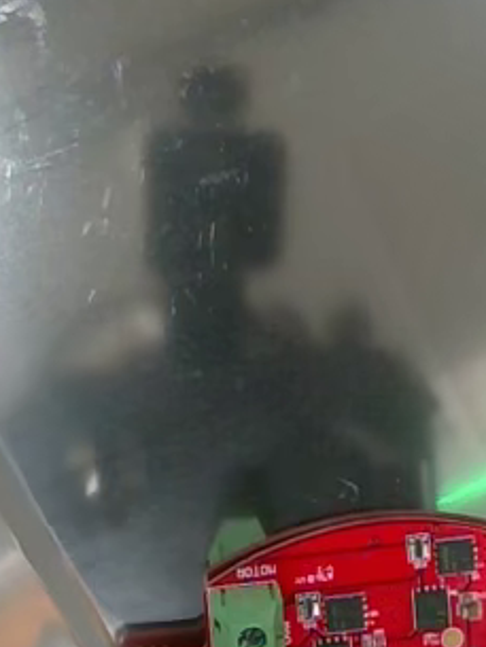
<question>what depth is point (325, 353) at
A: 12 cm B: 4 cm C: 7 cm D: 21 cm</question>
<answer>A</answer>
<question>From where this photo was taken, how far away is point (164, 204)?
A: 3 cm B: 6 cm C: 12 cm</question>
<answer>C</answer>
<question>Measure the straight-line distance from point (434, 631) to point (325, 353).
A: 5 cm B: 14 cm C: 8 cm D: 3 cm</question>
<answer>A</answer>
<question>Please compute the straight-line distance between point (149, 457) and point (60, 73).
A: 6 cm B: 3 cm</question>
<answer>A</answer>
